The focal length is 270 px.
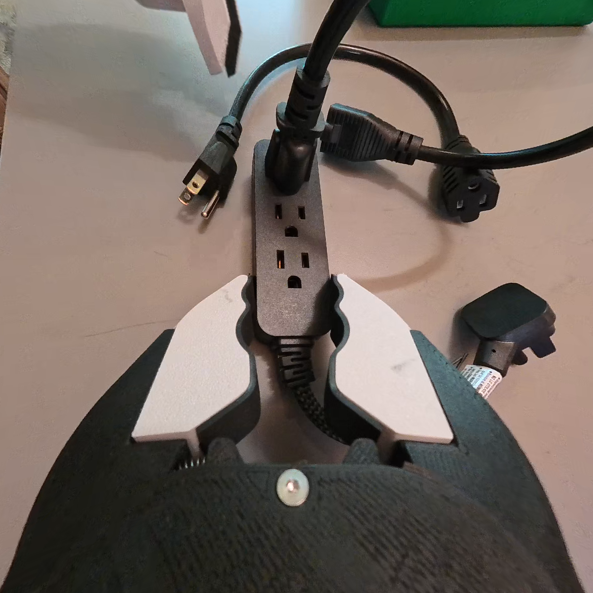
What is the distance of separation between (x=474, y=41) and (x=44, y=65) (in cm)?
37.1

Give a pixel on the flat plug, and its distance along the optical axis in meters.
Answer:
[507, 314], 0.147 meters

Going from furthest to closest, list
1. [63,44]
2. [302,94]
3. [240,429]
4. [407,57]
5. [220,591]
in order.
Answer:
[407,57]
[63,44]
[302,94]
[240,429]
[220,591]

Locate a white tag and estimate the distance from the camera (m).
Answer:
(480, 379), 0.138 m

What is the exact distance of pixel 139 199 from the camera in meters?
0.166

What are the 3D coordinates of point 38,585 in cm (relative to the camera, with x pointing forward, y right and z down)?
(4.2, -4.0, 4.4)

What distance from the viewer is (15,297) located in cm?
13.8

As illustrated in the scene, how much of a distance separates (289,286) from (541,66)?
14.05 inches

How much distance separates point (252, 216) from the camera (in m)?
0.173

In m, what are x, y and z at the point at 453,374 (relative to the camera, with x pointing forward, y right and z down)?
(0.078, 0.044, 0.022)

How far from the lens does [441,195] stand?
0.201 meters

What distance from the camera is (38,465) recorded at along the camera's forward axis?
118 mm

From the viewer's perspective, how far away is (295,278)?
0.142 meters

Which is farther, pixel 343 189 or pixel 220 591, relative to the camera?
pixel 343 189

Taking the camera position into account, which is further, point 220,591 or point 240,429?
point 240,429

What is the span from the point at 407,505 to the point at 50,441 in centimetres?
15.1

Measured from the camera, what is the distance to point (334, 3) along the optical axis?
8.4cm

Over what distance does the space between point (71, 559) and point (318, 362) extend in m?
0.118

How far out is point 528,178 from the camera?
22.1 cm
